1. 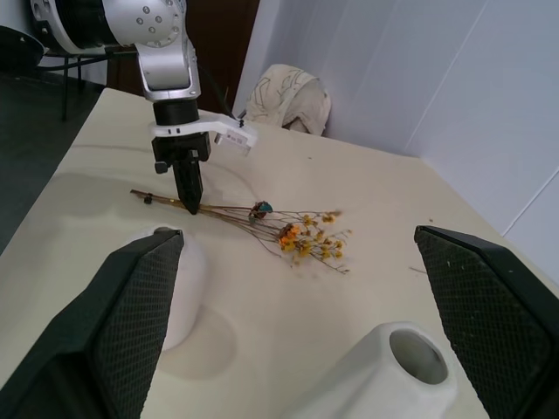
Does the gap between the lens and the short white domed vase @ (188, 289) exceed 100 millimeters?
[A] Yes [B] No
[A]
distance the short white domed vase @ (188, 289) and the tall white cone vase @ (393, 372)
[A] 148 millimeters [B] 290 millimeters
[A]
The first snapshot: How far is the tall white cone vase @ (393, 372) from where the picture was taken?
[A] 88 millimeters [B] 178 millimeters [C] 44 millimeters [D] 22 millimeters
[B]
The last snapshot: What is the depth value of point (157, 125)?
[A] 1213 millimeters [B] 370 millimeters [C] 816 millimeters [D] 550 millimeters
[B]
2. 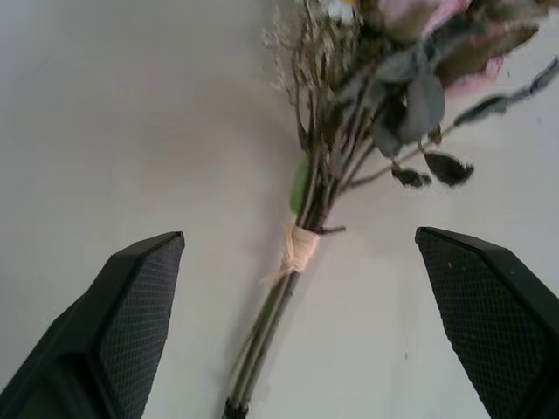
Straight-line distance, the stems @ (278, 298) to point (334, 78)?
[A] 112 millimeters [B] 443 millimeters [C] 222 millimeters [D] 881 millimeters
[A]
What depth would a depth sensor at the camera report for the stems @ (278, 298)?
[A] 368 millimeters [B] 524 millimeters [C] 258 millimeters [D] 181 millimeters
[D]
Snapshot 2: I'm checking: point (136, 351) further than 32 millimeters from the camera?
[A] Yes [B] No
[A]
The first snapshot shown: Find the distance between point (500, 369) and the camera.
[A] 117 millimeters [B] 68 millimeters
[B]
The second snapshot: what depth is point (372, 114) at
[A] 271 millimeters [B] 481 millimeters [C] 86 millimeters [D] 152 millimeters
[D]
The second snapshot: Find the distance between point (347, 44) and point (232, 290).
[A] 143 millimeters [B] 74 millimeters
[A]
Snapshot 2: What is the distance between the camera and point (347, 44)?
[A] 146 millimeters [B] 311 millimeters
[A]
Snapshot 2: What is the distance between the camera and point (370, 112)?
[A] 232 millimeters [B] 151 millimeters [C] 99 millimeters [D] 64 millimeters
[B]
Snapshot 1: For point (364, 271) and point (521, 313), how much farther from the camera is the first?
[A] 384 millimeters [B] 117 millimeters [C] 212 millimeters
[A]
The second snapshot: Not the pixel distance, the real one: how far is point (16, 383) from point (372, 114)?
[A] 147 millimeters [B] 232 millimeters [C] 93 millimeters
[A]
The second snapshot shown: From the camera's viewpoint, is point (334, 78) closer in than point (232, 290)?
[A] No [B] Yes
[B]
